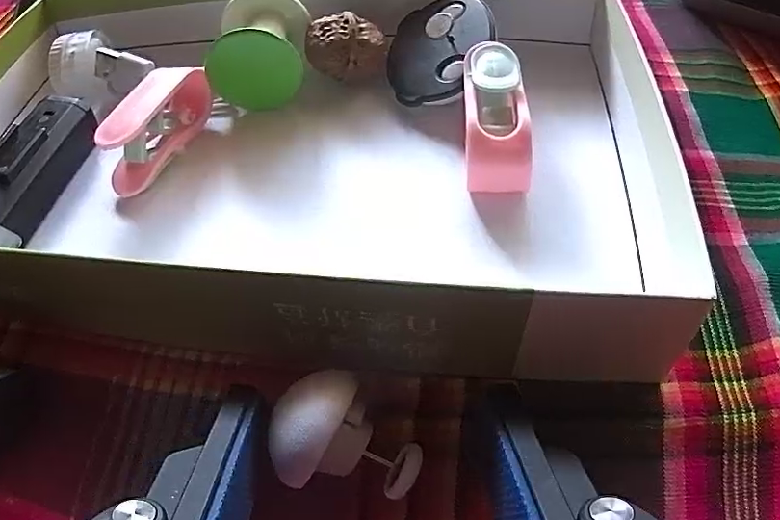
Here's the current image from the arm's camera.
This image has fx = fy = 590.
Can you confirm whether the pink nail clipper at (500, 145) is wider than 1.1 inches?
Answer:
No.
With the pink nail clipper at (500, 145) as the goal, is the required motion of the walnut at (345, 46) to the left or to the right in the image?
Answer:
right
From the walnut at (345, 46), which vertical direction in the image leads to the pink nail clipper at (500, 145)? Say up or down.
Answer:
down
